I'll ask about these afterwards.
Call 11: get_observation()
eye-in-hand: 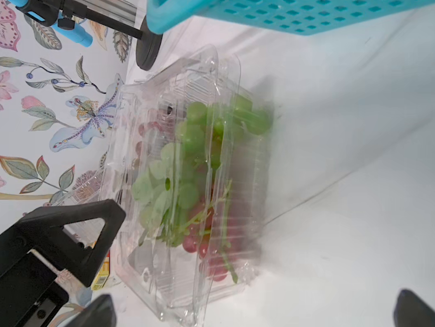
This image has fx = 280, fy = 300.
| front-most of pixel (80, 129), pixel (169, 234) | Pixel (169, 234). |
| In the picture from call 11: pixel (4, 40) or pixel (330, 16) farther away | Pixel (4, 40). |
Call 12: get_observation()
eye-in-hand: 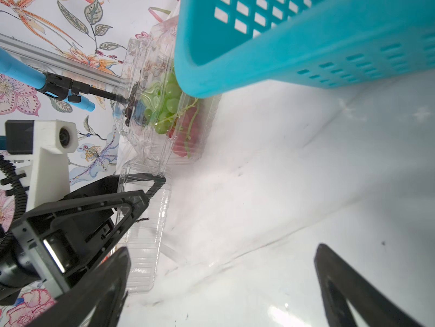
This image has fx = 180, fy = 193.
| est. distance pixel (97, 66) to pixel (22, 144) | 60.5 cm. |
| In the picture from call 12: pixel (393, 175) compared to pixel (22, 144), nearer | Pixel (393, 175). |
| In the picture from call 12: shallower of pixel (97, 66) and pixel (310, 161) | Pixel (310, 161). |
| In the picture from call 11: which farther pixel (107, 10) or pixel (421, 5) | Pixel (107, 10). |
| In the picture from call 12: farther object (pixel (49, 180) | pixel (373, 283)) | Pixel (49, 180). |
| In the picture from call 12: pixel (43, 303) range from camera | 57.6 cm. |
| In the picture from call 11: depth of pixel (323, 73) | 17.8 cm. |
